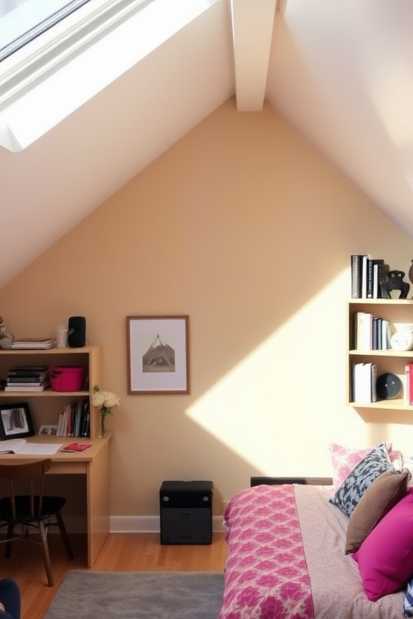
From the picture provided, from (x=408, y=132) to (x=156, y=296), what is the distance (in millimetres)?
2869

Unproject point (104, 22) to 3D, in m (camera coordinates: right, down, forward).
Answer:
(-0.48, -1.35, 3.90)

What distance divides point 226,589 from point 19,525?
244 centimetres

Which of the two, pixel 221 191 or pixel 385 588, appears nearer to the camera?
pixel 385 588

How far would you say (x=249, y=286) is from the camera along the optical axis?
588 centimetres

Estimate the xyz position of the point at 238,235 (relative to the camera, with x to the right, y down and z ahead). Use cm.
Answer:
(22, -52, 587)

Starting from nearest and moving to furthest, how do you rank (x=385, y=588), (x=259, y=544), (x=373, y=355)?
(x=385, y=588) < (x=259, y=544) < (x=373, y=355)

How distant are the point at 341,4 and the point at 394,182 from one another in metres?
1.71

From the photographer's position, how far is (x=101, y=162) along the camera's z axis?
4.85 metres

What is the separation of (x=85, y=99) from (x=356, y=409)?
122 inches

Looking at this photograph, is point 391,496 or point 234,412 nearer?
point 391,496

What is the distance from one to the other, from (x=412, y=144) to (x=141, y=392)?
10.1 feet

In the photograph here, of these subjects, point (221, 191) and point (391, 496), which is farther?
point (221, 191)

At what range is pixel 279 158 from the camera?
19.2 feet

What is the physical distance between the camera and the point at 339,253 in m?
5.83

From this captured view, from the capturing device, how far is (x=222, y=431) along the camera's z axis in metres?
5.94

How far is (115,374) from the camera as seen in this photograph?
5937 mm

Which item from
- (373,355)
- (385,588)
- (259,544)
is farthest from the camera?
(373,355)

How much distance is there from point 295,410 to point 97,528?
1.56 metres

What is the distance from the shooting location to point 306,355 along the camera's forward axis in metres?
5.87

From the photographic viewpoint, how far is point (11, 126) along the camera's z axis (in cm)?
364

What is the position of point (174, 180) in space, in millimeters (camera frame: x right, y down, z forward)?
(-224, -905, 5877)

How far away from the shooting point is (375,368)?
223 inches
